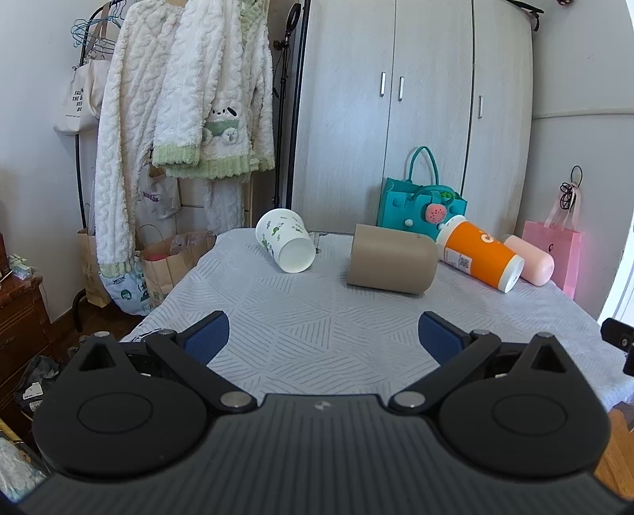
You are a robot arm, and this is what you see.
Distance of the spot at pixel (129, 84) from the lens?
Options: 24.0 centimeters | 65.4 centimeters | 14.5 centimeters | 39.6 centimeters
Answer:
65.4 centimeters
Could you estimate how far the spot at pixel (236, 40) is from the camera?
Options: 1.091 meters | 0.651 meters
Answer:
0.651 meters
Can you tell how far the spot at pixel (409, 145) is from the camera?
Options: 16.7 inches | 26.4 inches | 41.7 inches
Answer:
41.7 inches
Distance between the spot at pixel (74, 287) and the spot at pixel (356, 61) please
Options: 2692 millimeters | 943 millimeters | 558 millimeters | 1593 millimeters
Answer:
1593 millimeters
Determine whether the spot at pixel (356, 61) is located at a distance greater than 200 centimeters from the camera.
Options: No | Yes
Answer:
No
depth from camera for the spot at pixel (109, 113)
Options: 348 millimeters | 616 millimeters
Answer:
616 millimeters
